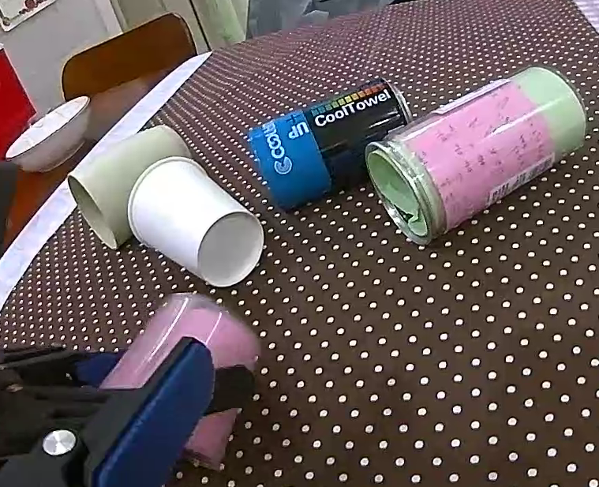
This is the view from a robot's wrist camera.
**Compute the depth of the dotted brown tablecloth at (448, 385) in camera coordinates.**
21.2 centimetres

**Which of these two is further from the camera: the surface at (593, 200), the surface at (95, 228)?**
the surface at (95, 228)

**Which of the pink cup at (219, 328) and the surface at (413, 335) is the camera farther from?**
the surface at (413, 335)

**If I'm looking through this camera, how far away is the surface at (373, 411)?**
21.8 centimetres

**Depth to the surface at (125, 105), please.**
79.9 centimetres

